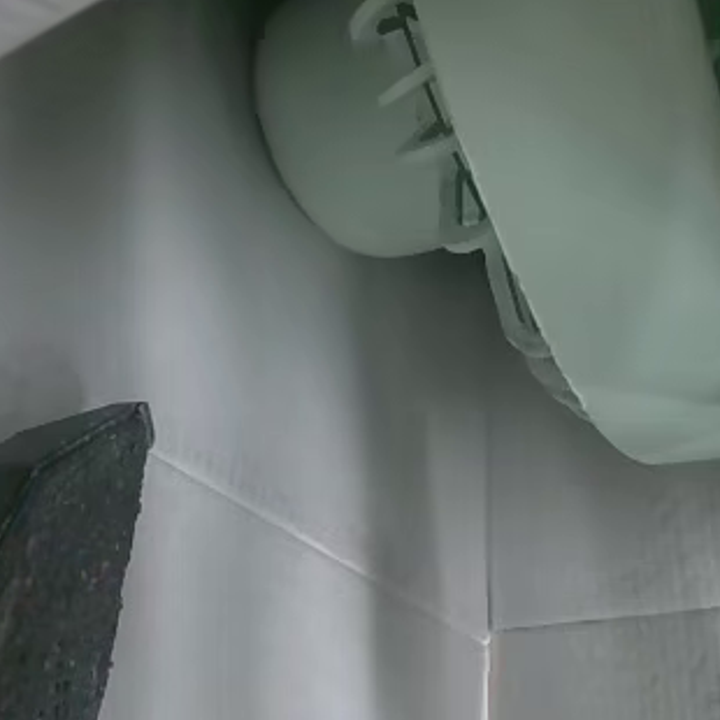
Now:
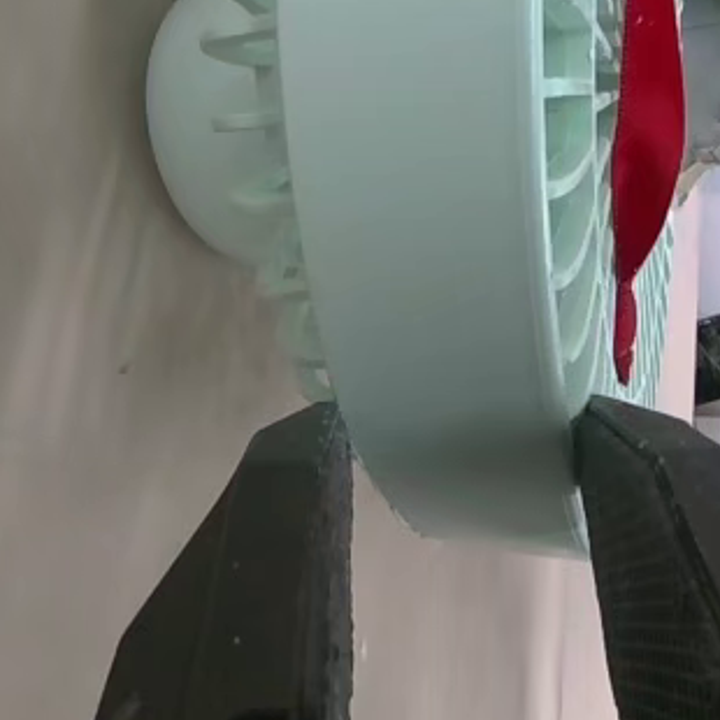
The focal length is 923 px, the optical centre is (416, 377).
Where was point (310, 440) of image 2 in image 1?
on the gripper
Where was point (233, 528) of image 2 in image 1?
on the gripper
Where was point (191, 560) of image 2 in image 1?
on the gripper
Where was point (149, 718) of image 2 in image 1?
on the gripper
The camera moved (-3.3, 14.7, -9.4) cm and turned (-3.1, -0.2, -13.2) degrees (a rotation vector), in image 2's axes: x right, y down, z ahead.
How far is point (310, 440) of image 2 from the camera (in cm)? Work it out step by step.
Same point in image 1: it moves with the camera, so can't triangulate
Depth ≈ 8.1 cm
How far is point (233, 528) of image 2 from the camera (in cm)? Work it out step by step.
Same point in image 1: it moves with the camera, so can't triangulate
Depth ≈ 7.1 cm
